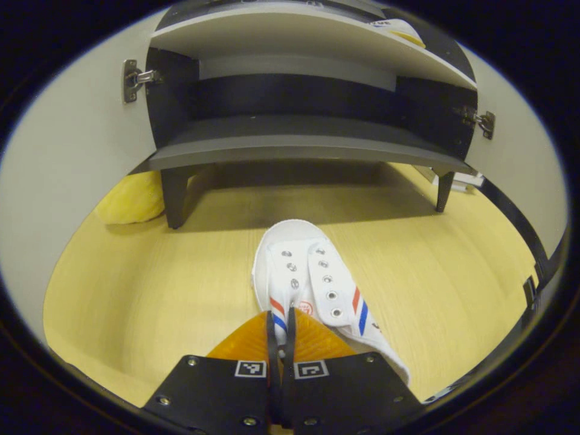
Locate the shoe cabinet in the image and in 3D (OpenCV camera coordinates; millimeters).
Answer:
(286, 145), at (-2, -74, 165)

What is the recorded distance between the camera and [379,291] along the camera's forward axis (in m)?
0.18

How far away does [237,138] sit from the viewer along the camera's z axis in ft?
0.61

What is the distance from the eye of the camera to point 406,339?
137 millimetres

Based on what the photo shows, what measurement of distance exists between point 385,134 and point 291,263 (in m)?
0.26

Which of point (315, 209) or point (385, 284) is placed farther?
point (315, 209)

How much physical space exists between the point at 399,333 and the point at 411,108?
506 millimetres

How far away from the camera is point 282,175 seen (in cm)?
35.8

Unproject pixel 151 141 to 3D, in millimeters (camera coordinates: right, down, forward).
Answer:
(-146, -95, 154)

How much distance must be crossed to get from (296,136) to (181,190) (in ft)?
0.54

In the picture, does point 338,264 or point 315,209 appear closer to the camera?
point 338,264

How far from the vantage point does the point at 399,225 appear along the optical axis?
26.8cm

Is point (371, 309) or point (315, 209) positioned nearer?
point (371, 309)

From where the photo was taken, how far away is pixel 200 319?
0.504ft

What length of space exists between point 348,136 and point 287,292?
20.3 cm

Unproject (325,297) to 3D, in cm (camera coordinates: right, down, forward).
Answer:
(3.0, 7.3, 14.2)

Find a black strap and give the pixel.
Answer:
[516, 223]

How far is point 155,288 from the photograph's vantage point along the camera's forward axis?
0.566ft

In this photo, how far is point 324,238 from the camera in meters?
0.20
